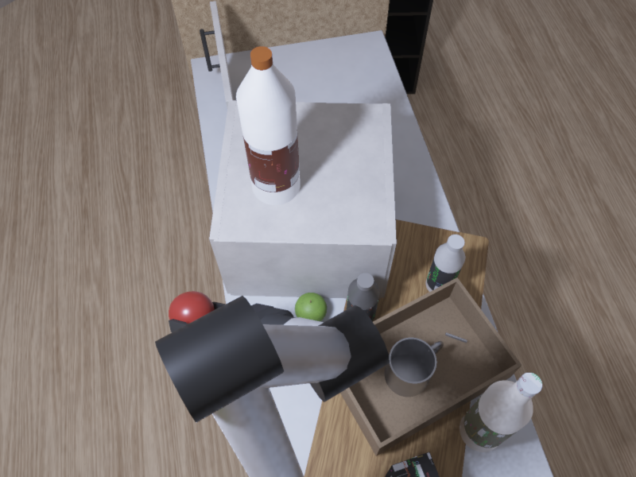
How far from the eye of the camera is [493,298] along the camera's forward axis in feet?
6.154

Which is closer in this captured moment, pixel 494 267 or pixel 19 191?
pixel 494 267

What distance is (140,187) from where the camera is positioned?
209.7 centimetres

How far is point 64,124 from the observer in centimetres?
224.3

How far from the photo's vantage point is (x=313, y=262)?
108.0cm

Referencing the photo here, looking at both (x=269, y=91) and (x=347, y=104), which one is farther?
(x=347, y=104)

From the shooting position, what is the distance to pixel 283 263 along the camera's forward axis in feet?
3.565

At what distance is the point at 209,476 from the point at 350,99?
107.6 cm

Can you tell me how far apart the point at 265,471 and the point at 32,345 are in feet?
4.759

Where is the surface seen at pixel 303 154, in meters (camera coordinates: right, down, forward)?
(-0.028, -0.158, 1.115)

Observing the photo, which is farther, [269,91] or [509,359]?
[509,359]

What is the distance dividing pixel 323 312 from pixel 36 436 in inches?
41.11

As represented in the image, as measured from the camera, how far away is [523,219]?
6.637ft

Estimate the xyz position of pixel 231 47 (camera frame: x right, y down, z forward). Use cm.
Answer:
(-22.7, -50.2, 155.3)

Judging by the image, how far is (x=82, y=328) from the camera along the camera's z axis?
183.2cm

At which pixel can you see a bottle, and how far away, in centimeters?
(446, 262), 110.1 centimeters

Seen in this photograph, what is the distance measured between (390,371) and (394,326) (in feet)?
0.457

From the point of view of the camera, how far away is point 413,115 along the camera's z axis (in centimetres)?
145.7
